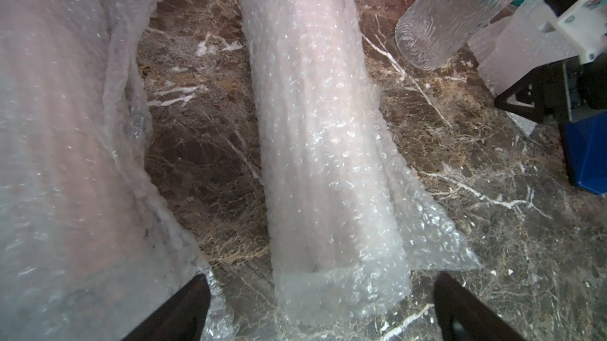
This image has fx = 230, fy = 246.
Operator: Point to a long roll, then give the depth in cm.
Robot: [327, 135], 14.5 centimetres
